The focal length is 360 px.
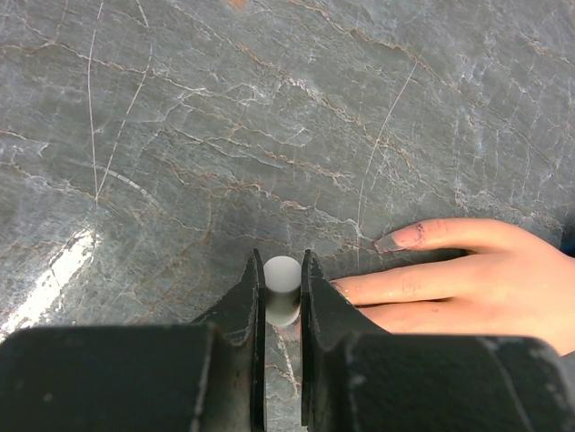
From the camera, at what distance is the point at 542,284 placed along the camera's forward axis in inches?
7.07

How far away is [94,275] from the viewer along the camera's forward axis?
0.478 ft

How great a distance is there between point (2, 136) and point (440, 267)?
7.78 inches

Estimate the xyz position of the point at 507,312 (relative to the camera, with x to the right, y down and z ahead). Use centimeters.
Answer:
(10.7, 4.7, 17.1)

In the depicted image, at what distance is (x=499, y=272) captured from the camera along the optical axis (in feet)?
0.572

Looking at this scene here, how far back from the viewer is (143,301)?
151 mm

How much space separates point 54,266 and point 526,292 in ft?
0.708

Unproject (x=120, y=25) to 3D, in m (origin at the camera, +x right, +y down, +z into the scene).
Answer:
(-0.075, -0.085, 0.160)

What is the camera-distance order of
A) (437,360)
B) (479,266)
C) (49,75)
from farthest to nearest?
(479,266) → (49,75) → (437,360)

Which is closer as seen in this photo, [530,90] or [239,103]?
[239,103]

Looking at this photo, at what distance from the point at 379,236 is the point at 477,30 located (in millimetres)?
164

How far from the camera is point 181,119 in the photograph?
16.4 cm

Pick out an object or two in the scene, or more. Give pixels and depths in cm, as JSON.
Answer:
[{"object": "nails", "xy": [400, 240], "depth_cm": 18.7}, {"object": "small white cap", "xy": [281, 287], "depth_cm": 12.6}]

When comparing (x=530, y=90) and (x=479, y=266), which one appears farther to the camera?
(x=530, y=90)

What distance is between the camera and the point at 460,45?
23.1cm

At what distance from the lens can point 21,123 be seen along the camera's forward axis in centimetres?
14.3

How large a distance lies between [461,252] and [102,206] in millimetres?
192

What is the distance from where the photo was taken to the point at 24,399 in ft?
0.100
